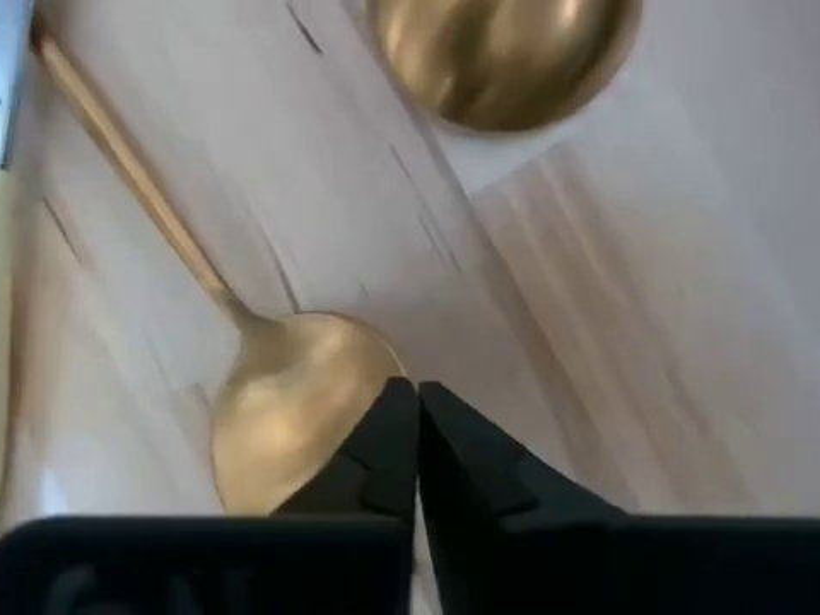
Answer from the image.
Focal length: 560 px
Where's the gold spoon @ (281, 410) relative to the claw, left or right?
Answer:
Left.
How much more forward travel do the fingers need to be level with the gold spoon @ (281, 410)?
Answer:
About 0.6 cm.
